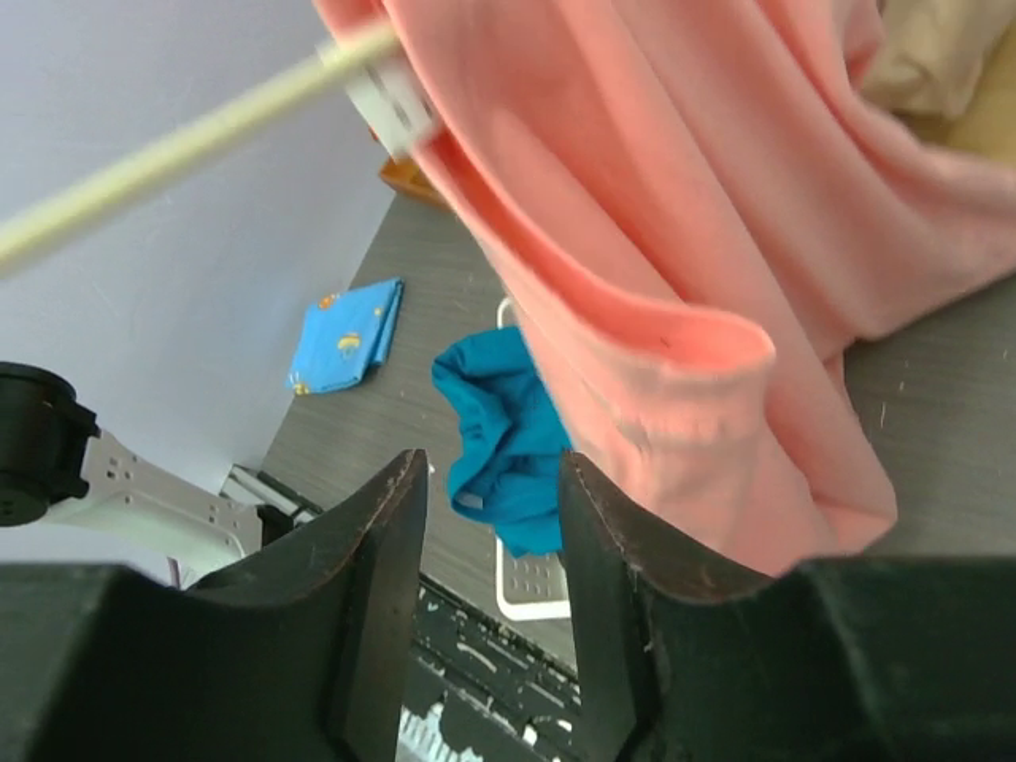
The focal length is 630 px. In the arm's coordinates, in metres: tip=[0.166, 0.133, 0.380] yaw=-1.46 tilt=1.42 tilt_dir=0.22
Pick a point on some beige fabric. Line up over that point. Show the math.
Beige fabric: pixel (940, 40)
Spot straight below the gripper: (814, 637)
Error right in the picture ≈ 0.177 m
Error up in the picture ≈ 0.320 m
Picture right, in the arm's axes = (cos(yaw), sin(yaw)) = (cos(-1.46), sin(-1.46)) = (0.111, -0.994)
Picture up, in the arm's axes = (-sin(yaw), cos(yaw)) = (0.994, 0.111)
Move = error right * picture right + error up * picture up = 0.177 * (0.111, -0.994) + 0.320 * (0.994, 0.111) = (0.338, -0.140) m
Goal = tip + move = (0.166, 0.133) + (0.338, -0.140) = (0.504, -0.007) m
Length of the move = sqrt(0.338^2 + (-0.140)^2) = 0.366 m
Lined up before the move (within 0.02 m)? 0.366 >= 0.02, so no
